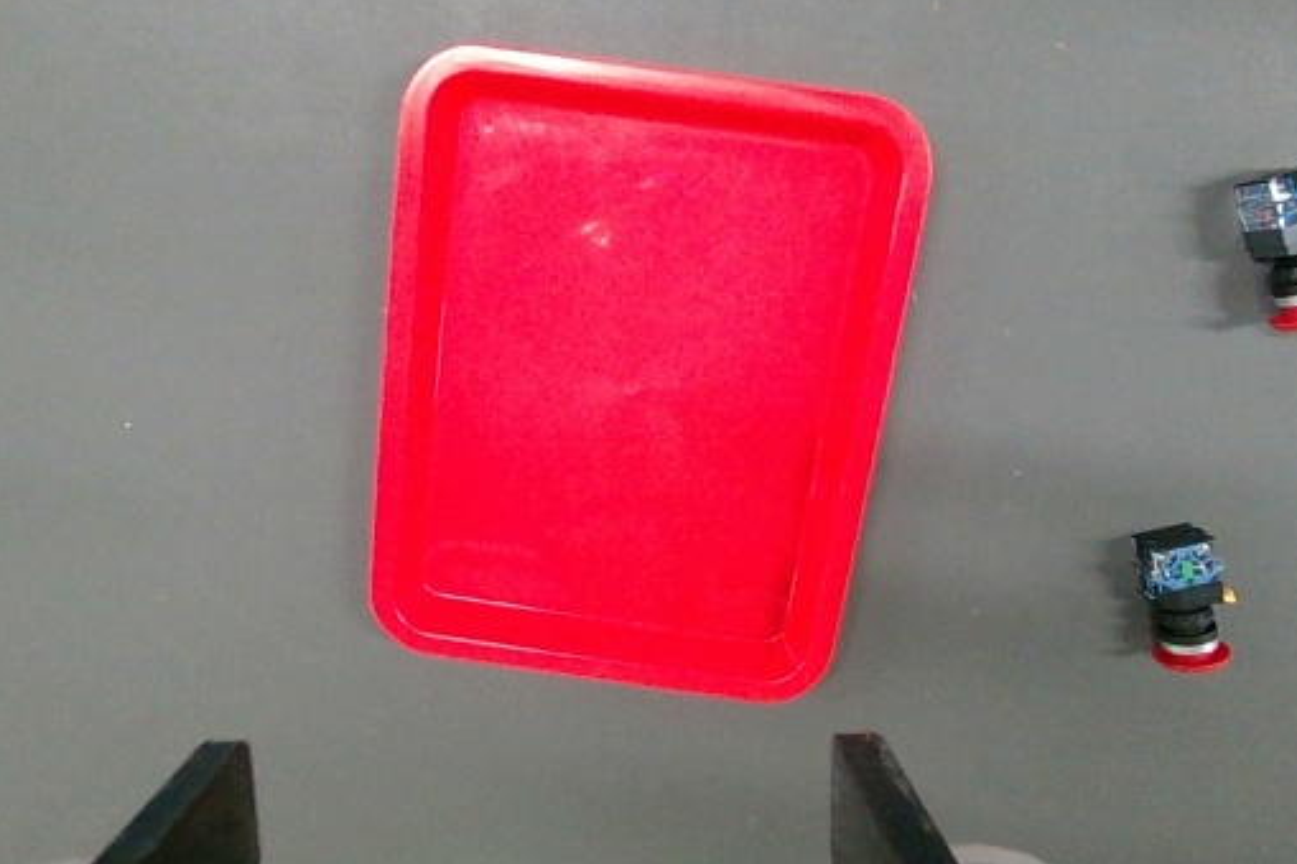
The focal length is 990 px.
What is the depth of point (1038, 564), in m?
0.563
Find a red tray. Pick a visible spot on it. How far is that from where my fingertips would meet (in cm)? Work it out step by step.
Where the fingertips would meet: pixel (547, 802), depth ≈ 16.4 cm
Red tray: pixel (653, 370), depth ≈ 54.6 cm
Ahead = object depth - fingertip depth = 54.6 - 16.4 = 38.2 cm
Right of the fingertips ≈ 3.5 cm
Down from the fingertips ≈ -9.4 cm
Total distance = sqrt(ahead^2 + right^2 + down^2) = sqrt(38.2^2 + 3.5^2 + (-9.4)^2) = 39.5 cm
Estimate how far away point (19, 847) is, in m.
0.658
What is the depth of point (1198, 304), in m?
0.519
